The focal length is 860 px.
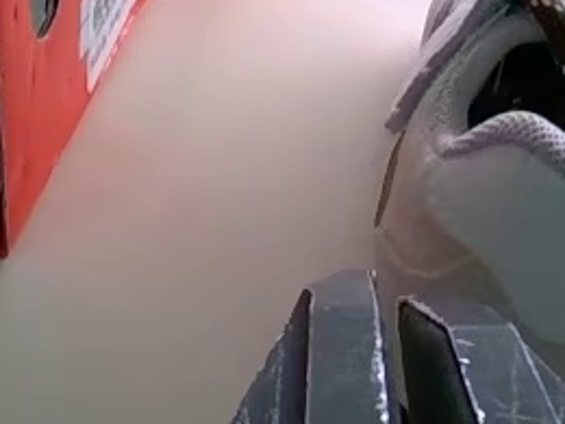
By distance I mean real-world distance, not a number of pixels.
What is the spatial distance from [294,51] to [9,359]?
0.415 ft

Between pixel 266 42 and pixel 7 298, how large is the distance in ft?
0.37

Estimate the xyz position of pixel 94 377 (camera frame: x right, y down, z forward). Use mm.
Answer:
(-37, 33, 172)

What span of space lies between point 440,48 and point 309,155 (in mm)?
54

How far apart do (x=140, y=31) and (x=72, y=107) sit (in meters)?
0.05

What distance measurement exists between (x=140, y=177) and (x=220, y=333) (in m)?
0.05

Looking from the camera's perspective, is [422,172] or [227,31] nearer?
[422,172]

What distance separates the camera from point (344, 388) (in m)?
0.07

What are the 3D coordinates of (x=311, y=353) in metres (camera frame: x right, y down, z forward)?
(0.003, 0.013, 0.080)

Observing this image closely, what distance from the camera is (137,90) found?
9.07 inches

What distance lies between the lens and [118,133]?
21.9 centimetres

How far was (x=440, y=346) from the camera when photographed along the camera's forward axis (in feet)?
0.27

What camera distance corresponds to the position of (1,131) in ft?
0.51

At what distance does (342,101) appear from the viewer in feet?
0.80

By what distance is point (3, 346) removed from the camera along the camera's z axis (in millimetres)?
172

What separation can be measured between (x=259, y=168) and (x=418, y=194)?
65mm

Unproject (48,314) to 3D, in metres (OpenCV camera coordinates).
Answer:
(-0.048, 0.021, 0.180)

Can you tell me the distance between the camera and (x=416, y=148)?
17.2 cm

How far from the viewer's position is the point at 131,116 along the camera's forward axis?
22.4 centimetres
